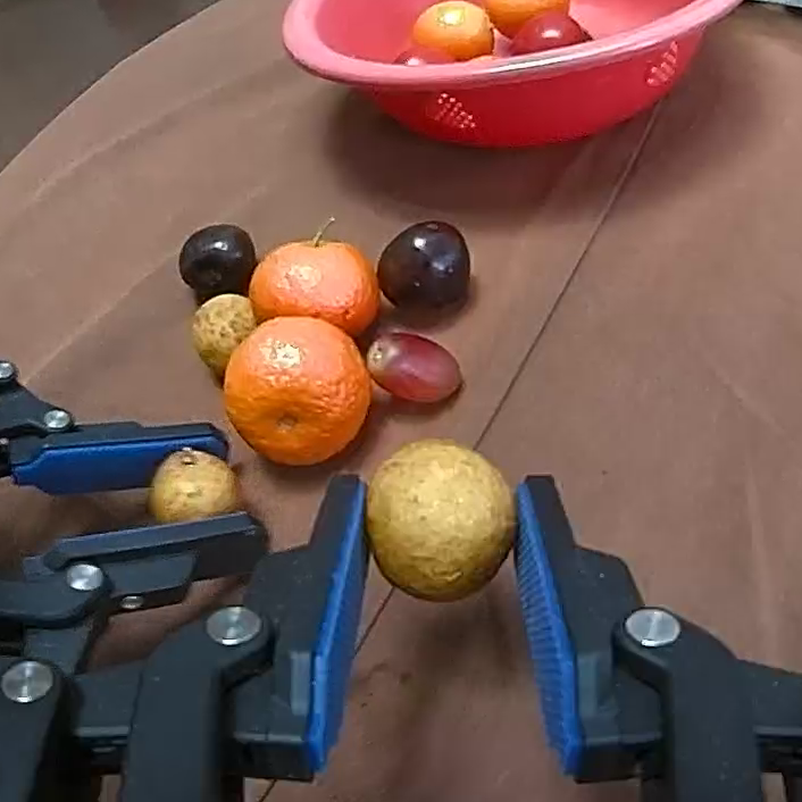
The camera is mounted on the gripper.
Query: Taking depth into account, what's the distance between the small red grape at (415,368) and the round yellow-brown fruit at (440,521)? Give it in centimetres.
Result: 7.8
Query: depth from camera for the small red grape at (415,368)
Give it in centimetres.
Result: 18.3
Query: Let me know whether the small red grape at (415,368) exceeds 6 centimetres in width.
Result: No.
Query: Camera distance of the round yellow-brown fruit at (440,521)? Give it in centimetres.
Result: 10.8
